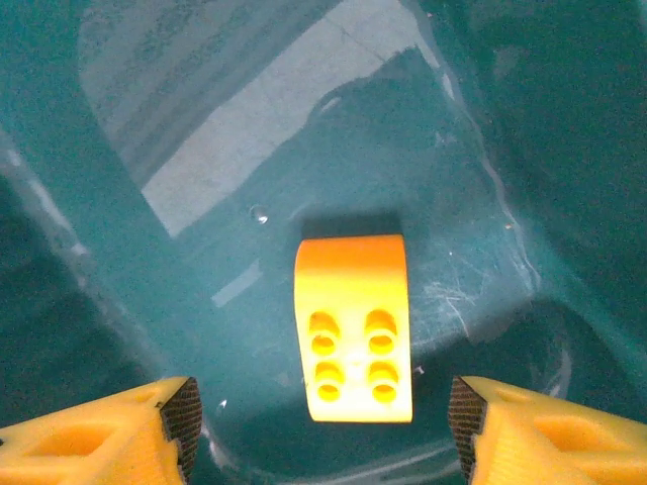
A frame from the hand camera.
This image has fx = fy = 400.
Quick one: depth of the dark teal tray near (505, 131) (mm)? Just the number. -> 98
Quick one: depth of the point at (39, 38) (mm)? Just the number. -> 121
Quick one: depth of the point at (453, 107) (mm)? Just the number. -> 106
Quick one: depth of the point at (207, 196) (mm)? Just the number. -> 128
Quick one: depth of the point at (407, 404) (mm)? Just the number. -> 117
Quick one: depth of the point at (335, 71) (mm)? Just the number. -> 110
